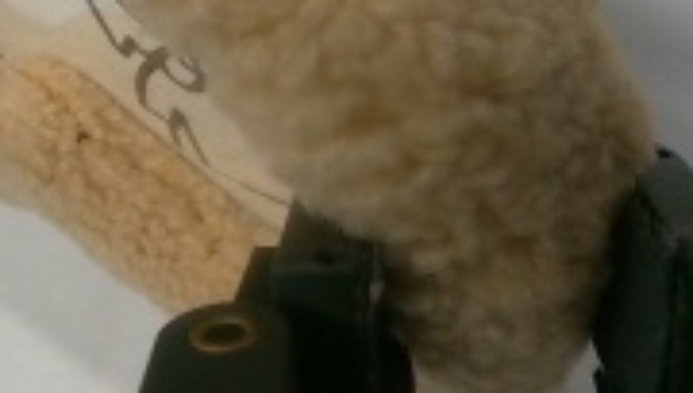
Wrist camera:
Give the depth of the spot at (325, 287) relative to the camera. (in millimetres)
That's 78 millimetres.
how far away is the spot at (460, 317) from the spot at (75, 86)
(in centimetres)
About 10 centimetres.
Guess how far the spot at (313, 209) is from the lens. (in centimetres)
It's roughly 9 centimetres from the lens.
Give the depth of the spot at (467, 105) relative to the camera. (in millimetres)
Its depth is about 76 millimetres.
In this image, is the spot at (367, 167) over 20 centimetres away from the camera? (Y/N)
N
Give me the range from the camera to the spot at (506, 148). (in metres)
That's 0.08 metres.
